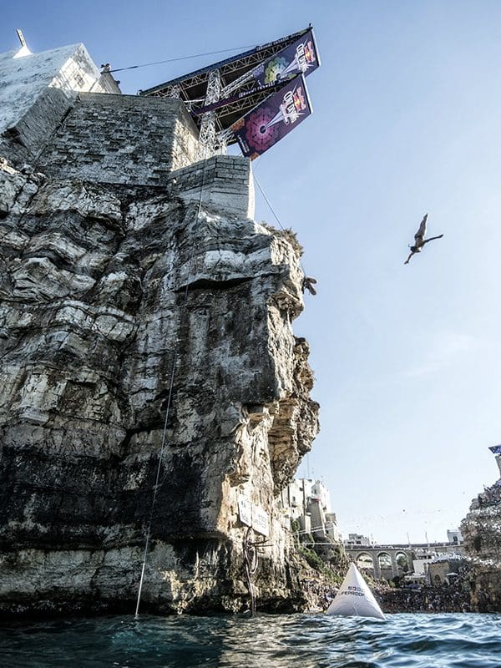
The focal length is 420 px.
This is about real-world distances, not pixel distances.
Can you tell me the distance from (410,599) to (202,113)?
3510cm

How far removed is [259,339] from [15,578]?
4866mm

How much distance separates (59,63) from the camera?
51.8 ft

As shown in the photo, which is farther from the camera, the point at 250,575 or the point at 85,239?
the point at 85,239

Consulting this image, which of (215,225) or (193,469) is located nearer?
(193,469)

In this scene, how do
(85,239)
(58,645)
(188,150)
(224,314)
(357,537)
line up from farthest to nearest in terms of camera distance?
(357,537) > (188,150) > (85,239) > (224,314) > (58,645)

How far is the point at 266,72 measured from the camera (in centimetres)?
2177

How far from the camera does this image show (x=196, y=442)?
6.63 meters

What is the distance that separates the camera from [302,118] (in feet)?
61.6

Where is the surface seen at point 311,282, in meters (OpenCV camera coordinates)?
(1.80, -1.50, 12.33)

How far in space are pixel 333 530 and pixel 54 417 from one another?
53.0 meters

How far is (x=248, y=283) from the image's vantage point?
817 cm

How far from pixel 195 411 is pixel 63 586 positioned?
2.97 meters

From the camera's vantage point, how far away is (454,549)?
60.9 metres

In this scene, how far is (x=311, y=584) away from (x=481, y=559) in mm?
9413

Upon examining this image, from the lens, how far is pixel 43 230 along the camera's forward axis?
9297 mm

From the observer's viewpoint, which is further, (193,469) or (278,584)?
(278,584)

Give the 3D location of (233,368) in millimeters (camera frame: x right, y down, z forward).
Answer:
(-291, 588, 7148)

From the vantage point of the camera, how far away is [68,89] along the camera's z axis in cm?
1514

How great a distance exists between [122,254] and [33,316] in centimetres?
241

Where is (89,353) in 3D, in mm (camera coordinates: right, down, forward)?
(-2867, 350, 7512)

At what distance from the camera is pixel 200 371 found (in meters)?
7.32

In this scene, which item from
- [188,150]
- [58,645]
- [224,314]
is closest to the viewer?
[58,645]
